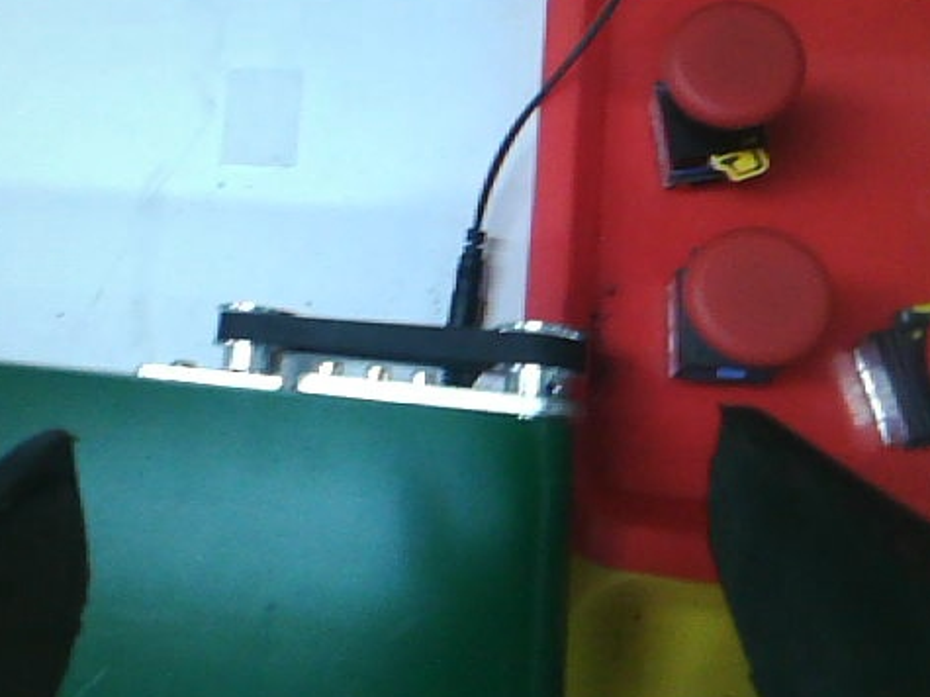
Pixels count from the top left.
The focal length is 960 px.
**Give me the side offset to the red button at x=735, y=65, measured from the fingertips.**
It's 92 mm right.

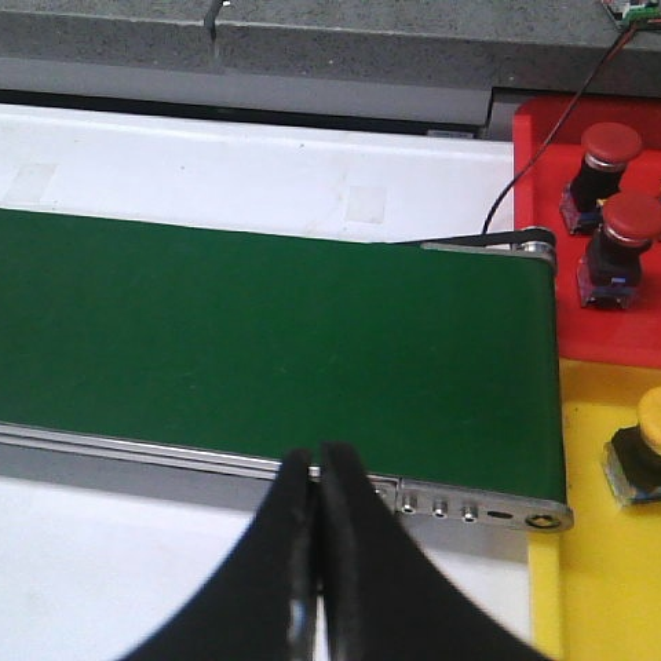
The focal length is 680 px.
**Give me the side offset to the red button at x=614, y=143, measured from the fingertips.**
It's 190 mm right.

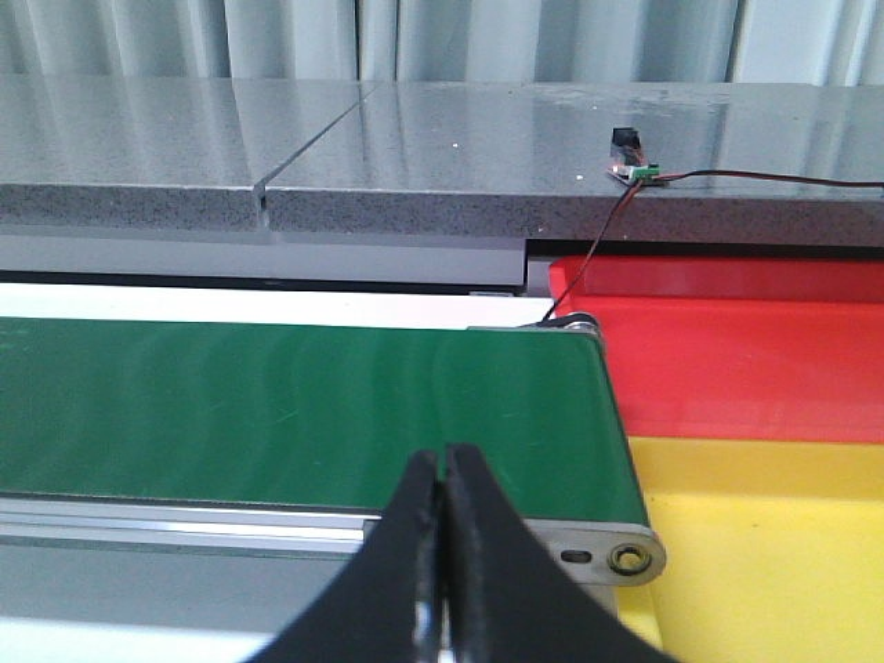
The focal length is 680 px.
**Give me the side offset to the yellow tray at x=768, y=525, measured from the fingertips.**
It's 164 mm right.

